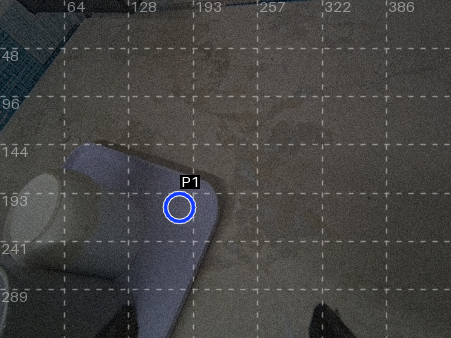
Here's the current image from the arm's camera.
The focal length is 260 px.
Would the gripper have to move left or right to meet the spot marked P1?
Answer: left
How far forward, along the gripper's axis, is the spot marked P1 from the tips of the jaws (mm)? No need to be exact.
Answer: 173 millimetres
